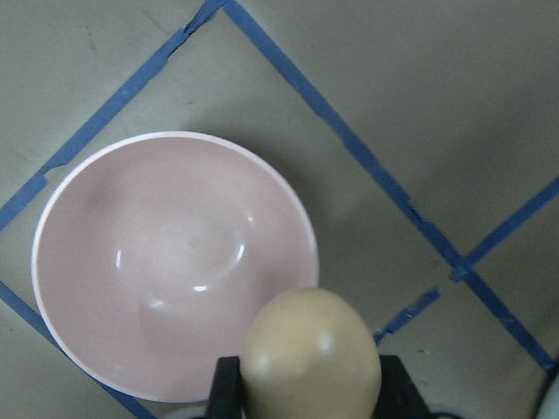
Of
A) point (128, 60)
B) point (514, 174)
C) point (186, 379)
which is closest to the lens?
point (186, 379)

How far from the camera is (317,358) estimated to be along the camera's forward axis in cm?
12.9

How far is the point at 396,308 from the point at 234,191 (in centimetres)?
13.9

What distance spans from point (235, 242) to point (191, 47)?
12.4 centimetres

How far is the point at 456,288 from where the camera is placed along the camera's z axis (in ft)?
1.059

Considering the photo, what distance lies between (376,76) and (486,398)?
9.53 inches

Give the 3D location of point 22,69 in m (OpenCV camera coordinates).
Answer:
(-0.158, -0.086, 0.286)

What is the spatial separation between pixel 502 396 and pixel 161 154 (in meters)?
0.293

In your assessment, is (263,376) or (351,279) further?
(351,279)

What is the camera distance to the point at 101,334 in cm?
26.9

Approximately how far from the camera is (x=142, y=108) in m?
0.294

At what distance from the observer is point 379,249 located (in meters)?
0.316

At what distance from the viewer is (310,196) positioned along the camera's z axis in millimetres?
308

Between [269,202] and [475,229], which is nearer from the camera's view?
[269,202]

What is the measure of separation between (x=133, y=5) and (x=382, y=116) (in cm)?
16.6

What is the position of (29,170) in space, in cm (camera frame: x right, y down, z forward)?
(-16.0, -2.5, 29.8)

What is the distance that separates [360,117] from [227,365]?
0.650ft

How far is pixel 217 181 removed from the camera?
0.290m

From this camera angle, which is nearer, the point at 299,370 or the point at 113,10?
the point at 299,370

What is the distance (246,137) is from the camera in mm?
299

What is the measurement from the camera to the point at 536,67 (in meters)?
0.296

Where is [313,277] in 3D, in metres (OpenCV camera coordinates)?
(0.018, 0.035, 0.243)

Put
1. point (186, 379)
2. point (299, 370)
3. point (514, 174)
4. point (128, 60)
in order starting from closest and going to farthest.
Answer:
point (299, 370)
point (186, 379)
point (128, 60)
point (514, 174)
